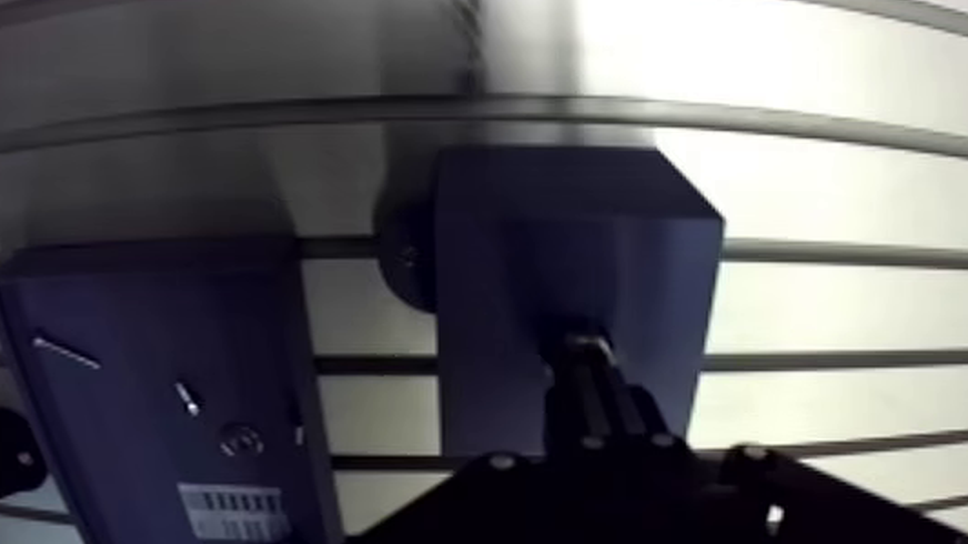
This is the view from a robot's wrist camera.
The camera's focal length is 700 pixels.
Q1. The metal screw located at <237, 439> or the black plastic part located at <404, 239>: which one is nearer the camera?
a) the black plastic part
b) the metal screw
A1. a)

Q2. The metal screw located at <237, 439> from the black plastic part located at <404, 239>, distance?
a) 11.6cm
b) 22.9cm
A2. a)

